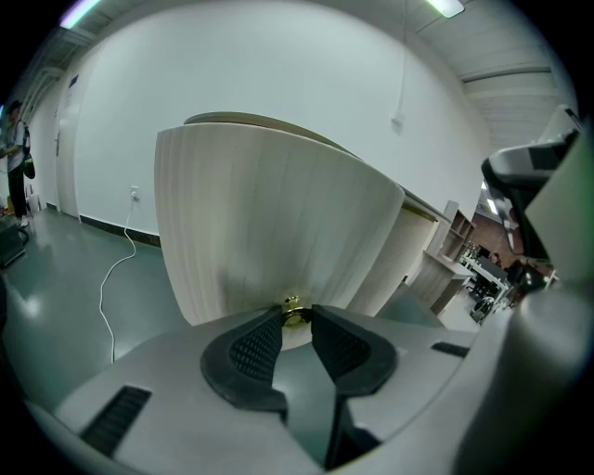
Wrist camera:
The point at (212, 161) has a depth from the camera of 7 centimeters.
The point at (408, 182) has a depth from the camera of 89 centimeters.
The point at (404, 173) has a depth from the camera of 86 centimeters.
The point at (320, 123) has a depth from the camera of 69 centimeters.
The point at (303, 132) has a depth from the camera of 18 centimeters.
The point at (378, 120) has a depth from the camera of 69 centimeters.
